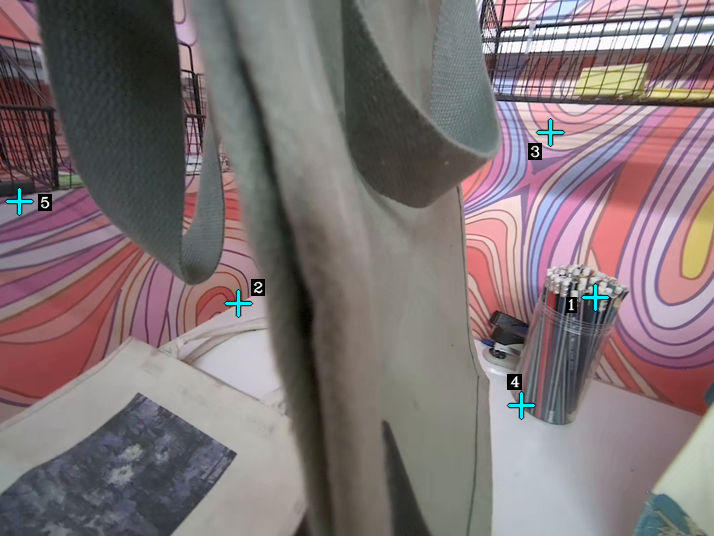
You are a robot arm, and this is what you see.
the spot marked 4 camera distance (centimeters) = 41.9
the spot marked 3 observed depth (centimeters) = 45.2
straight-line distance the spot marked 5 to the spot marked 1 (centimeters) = 68.0
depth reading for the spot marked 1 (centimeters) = 32.6
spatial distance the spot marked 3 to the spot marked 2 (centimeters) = 67.0
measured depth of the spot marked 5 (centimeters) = 37.1
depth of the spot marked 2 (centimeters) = 69.1
